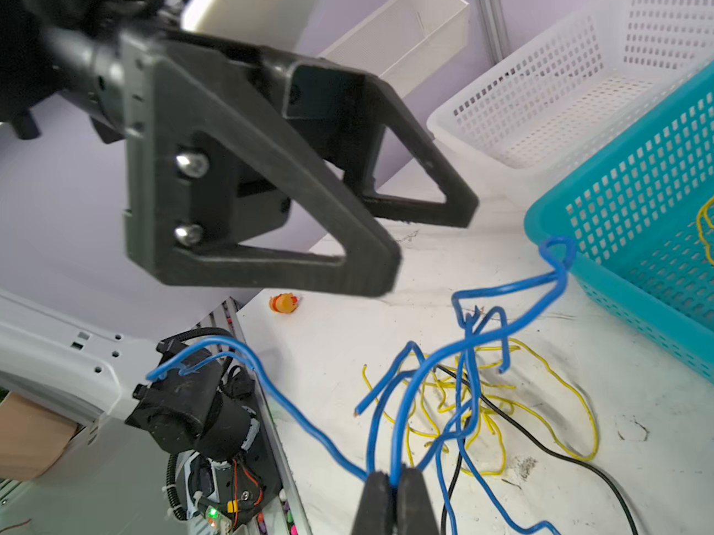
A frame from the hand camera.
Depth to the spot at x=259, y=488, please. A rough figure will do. Estimated at 41 cm.
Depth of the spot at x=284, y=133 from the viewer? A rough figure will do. About 10 cm.
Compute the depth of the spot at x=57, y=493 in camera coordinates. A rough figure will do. Estimated at 61 cm.
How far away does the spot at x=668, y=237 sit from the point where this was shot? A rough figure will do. The spot at x=668, y=237 sits about 35 cm away.
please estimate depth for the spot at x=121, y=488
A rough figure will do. It's roughly 54 cm from the lens.
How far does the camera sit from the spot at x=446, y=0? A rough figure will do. 57 cm or so.
